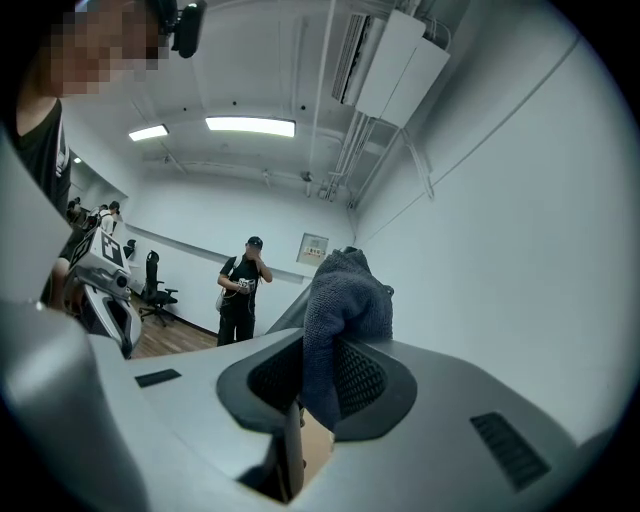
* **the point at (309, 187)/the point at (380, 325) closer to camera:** The point at (380, 325).
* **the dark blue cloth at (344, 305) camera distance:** 9.6cm.
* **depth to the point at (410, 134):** 136.0cm.
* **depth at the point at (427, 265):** 89.7cm.
